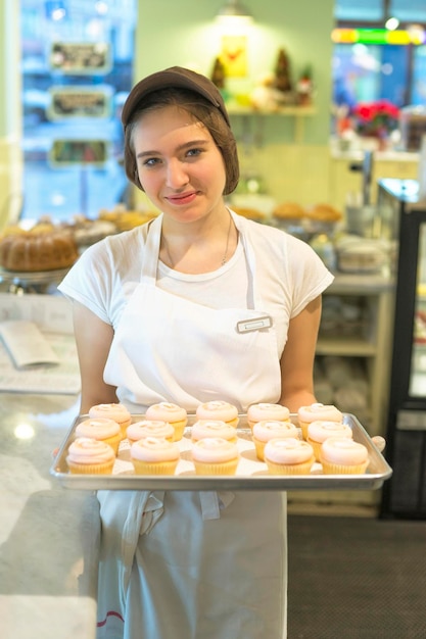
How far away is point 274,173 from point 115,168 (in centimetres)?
158

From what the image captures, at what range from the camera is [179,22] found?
24.2 feet

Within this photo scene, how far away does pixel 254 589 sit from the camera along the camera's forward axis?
165 centimetres

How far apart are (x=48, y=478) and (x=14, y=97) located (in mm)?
6609

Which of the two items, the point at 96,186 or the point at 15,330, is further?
the point at 96,186

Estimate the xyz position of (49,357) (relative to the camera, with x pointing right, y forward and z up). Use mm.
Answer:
(-455, 2457, -107)

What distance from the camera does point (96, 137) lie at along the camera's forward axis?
8.13m

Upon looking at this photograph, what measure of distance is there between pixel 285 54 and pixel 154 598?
6.46 m

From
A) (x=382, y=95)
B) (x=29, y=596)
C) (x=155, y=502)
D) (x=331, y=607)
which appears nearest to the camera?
(x=29, y=596)

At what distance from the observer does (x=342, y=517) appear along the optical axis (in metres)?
3.86

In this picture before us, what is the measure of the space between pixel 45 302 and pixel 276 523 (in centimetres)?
132

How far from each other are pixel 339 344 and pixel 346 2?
609 cm

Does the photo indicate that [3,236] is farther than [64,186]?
No

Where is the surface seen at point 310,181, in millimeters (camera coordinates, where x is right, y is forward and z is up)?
(855, 7781, 1219)

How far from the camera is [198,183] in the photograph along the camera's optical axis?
1.63 m

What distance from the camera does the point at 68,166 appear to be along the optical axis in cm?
822

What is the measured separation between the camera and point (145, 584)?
163cm

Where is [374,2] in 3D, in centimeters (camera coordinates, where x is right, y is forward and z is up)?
(165, 901, 323)

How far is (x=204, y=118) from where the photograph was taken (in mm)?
1638

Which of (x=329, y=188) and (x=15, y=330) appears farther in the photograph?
(x=329, y=188)

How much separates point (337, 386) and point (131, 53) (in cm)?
512

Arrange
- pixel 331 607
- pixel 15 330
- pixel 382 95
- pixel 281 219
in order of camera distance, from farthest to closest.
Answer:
1. pixel 382 95
2. pixel 281 219
3. pixel 331 607
4. pixel 15 330

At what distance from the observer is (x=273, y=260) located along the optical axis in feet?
5.79
